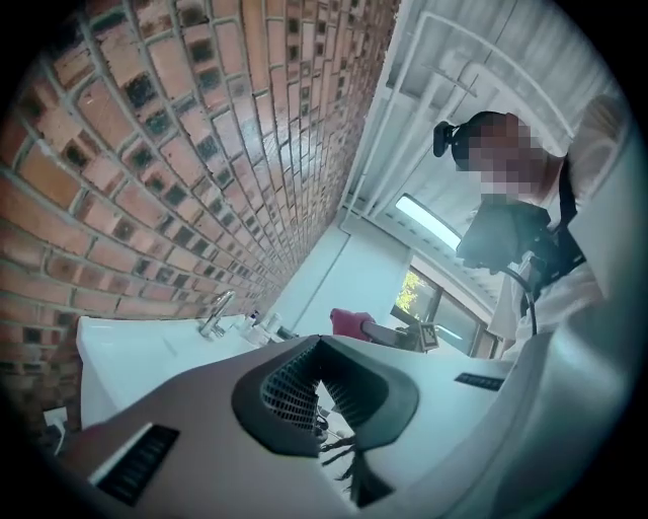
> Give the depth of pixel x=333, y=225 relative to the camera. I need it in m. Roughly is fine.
2.33
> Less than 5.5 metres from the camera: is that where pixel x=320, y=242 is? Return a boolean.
True
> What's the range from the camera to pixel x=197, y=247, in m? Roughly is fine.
0.39
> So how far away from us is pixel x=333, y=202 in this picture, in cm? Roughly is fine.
162
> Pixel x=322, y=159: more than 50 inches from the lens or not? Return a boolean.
False
